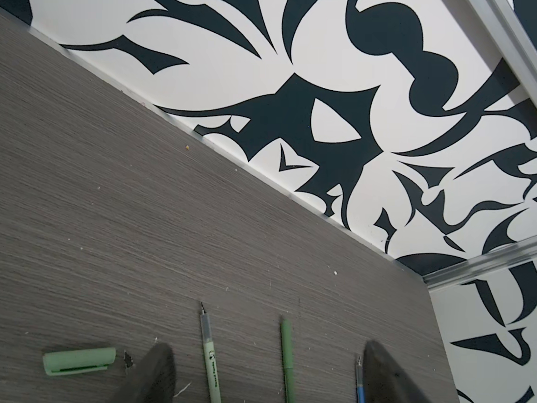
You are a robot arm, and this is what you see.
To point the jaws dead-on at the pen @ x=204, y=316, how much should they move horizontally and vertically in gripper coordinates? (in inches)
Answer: 2.7 to the left, 8.6 down
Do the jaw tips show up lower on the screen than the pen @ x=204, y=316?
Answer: yes
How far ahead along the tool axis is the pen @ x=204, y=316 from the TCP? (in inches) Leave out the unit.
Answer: 8.3
